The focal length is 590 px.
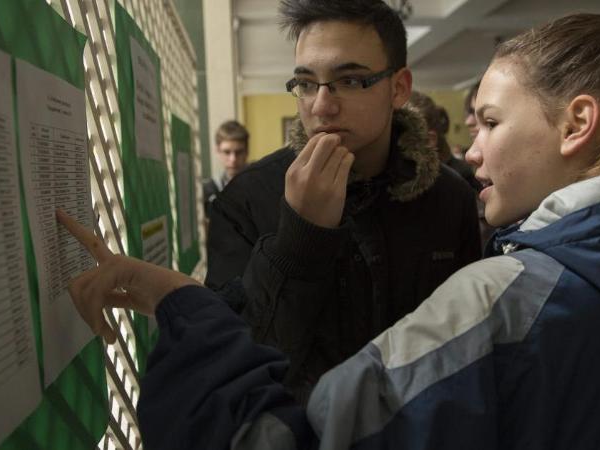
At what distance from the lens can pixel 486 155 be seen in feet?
2.53

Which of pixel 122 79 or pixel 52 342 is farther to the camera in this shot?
pixel 122 79

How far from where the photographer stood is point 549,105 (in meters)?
0.73

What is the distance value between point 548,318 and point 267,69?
8992 millimetres

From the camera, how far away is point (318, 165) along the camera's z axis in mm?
937

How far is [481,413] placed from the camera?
53 cm

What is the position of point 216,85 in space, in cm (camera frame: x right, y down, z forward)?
(-54, -90, 383)

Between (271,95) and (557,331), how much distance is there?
8445 millimetres

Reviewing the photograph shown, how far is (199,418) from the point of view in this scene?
583mm

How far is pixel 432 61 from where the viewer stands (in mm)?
9082

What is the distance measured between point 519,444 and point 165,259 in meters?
0.92

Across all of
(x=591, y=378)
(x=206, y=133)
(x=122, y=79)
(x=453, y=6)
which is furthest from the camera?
(x=453, y=6)

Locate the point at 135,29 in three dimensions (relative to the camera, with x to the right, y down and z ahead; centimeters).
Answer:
(-30, -36, 111)

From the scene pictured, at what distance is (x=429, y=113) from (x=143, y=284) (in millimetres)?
1914

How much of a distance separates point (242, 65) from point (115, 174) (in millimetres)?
8161

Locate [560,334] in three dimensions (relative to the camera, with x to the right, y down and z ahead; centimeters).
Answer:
(25, 11, 56)

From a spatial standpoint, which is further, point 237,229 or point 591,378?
point 237,229

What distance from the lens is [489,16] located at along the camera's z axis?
5998mm

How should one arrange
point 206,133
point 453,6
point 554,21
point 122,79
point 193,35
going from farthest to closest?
point 453,6, point 206,133, point 193,35, point 122,79, point 554,21

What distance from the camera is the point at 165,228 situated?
1352mm

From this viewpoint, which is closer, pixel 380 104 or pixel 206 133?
pixel 380 104

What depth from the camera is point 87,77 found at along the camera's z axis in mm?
860

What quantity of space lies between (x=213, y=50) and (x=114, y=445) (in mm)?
3084
